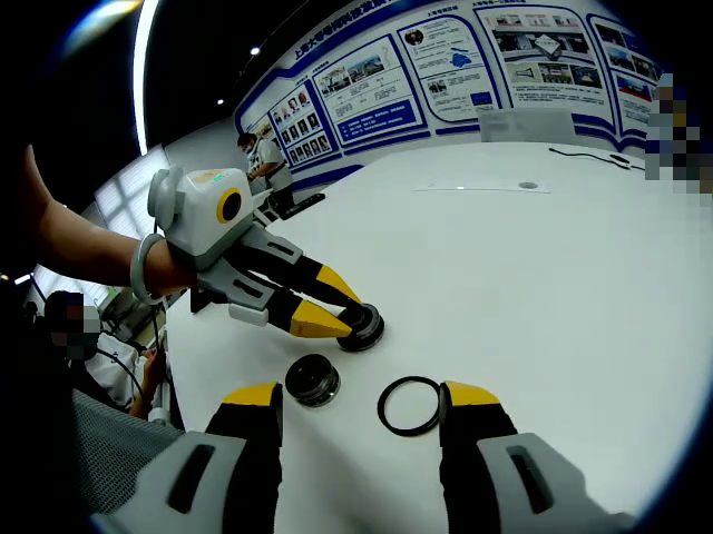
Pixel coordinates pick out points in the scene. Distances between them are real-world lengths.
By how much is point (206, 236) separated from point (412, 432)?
0.623 ft

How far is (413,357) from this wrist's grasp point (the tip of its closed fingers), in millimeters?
56

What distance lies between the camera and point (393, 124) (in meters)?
2.031

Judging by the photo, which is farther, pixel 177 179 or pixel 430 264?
pixel 430 264

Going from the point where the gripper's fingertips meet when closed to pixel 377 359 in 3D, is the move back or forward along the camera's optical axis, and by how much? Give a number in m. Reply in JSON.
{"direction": "forward", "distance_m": 0.053}

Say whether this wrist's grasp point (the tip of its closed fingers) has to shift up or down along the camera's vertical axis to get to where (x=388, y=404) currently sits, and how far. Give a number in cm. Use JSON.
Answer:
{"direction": "down", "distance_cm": 2.7}

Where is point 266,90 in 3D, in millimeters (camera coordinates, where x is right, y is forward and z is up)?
(-1410, 2515, 2766)

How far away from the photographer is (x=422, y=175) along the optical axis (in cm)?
57.0

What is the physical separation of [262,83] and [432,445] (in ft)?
13.506

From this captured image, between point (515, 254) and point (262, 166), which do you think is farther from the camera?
point (262, 166)

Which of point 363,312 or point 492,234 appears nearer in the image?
point 363,312

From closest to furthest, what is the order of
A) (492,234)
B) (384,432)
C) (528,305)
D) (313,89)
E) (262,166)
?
1. (384,432)
2. (528,305)
3. (492,234)
4. (262,166)
5. (313,89)

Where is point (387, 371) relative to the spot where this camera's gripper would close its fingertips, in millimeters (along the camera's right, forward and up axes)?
(16, 42, -11)

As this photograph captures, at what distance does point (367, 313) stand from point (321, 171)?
3.315m

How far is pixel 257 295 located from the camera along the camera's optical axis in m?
0.168

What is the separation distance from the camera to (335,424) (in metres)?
0.142

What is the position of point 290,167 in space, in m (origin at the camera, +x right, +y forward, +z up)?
(-1.146, 3.422, 1.744)

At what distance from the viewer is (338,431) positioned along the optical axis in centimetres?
13.7

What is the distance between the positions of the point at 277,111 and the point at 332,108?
112.0cm

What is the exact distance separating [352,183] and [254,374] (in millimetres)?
696

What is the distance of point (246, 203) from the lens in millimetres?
171

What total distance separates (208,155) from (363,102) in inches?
124.03

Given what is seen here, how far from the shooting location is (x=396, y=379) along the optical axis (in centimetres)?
15.8

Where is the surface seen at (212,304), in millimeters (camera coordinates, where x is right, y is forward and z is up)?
(-281, 380, -56)

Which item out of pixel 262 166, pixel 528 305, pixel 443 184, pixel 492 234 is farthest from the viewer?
pixel 262 166

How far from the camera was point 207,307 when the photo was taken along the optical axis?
0.379 m

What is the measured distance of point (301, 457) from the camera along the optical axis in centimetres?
12.4
